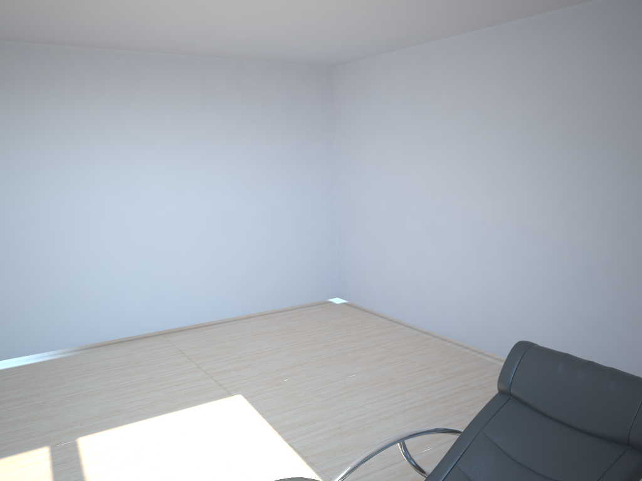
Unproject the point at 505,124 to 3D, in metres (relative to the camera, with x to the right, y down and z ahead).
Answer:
(1.57, -0.99, 4.75)

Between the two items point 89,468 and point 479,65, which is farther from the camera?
point 479,65

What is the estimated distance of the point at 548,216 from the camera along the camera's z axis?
4.48m

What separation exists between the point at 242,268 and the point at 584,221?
3.69 m

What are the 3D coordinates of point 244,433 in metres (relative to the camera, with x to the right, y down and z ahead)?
(-0.53, 1.33, 3.82)

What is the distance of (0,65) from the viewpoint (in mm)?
4925

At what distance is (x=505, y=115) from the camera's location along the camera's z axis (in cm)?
474

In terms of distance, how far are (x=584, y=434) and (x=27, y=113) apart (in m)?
5.08

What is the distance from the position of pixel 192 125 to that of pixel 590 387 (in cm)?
473

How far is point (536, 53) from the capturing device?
4428mm

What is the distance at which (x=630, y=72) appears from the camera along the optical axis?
12.6 ft

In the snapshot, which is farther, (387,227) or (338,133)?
(338,133)

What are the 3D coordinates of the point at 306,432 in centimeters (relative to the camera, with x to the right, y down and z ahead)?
(-10, 132, 381)

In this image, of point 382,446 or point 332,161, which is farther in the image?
point 332,161

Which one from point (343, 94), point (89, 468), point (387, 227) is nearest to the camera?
point (89, 468)

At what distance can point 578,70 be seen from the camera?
415 centimetres

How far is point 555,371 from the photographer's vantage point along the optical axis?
250cm

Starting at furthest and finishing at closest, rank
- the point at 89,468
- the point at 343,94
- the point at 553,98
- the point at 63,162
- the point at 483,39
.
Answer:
the point at 343,94, the point at 63,162, the point at 483,39, the point at 553,98, the point at 89,468

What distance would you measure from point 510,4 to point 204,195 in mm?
3566

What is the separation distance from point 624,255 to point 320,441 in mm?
2521

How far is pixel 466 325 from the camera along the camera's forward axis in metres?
5.36

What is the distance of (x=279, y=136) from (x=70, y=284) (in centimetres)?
278

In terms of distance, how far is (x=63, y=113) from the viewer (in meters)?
5.24
